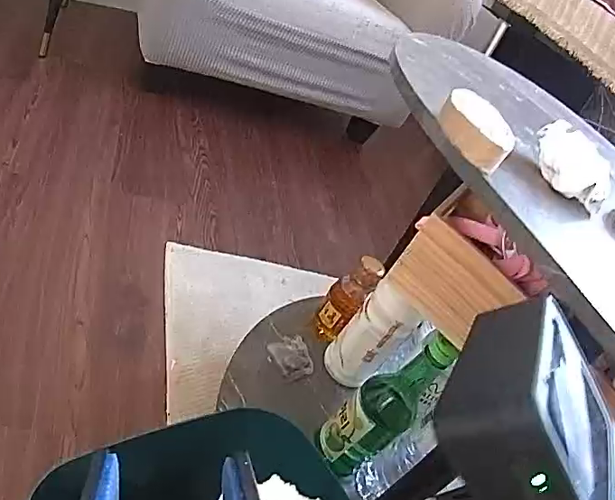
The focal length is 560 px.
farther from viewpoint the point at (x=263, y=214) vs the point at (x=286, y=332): The point at (x=263, y=214)
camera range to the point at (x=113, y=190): 939 millimetres
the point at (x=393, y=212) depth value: 1312 millimetres
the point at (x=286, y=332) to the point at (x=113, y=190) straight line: 460 millimetres
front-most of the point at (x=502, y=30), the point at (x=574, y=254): The point at (x=574, y=254)
